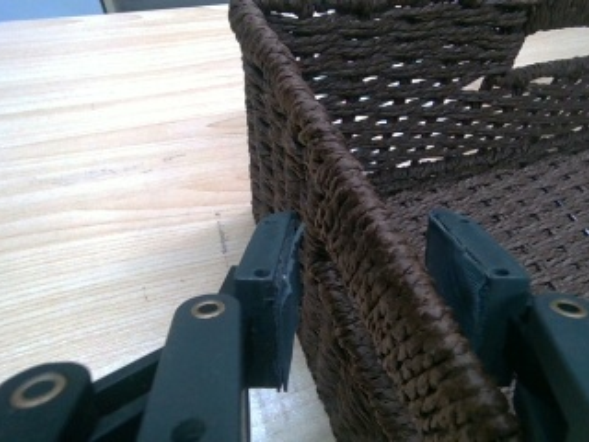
how much farther the surface at 59,76 is than the surface at 558,157: 0.050 meters
how much farther the surface at 91,48 is than the surface at 74,216: 0.108 meters
how much farther the surface at 536,201 is than the surface at 179,330: 0.173 meters
depth of the surface at 54,205: 0.239 meters
the surface at 74,216 / the surface at 59,76 distance: 0.148 meters
